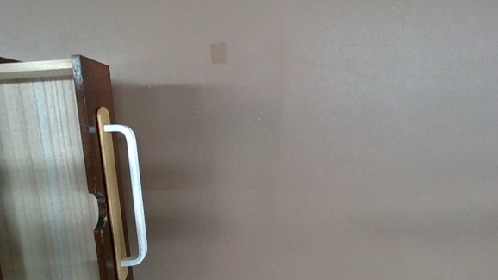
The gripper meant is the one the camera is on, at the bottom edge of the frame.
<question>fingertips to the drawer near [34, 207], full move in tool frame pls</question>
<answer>Left 23.8 centimetres; down 4.1 centimetres; forward 26.1 centimetres.</answer>
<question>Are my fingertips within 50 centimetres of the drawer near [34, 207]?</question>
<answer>Yes.</answer>
